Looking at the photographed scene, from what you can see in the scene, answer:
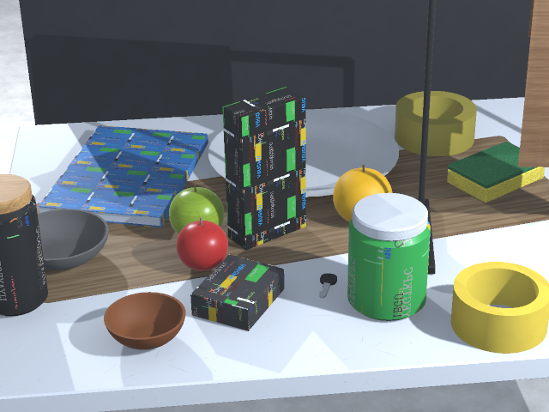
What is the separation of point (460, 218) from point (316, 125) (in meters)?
0.302

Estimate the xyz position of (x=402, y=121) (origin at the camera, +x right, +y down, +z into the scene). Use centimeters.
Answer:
(17.8, -11.7, 160.6)

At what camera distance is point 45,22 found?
6.230 feet

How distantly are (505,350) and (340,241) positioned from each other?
10.93 inches

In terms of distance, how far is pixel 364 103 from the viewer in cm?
203.0

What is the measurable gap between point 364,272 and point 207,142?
47.0 cm

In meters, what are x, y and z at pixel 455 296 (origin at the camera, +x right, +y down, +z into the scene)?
(0.192, 0.096, 1.229)

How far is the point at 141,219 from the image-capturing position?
1449mm

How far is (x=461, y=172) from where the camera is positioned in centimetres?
150.4

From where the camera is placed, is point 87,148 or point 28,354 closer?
point 28,354

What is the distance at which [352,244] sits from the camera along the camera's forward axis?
124.3 cm

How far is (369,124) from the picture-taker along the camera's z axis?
1646mm

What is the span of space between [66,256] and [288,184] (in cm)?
27.9

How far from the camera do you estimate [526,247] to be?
1.394m

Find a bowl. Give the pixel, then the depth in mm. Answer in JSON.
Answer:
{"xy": [145, 319], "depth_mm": 1267}

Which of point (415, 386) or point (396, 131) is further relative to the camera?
point (396, 131)

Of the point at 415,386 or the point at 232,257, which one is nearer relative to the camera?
the point at 415,386

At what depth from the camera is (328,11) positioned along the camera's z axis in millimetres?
1939
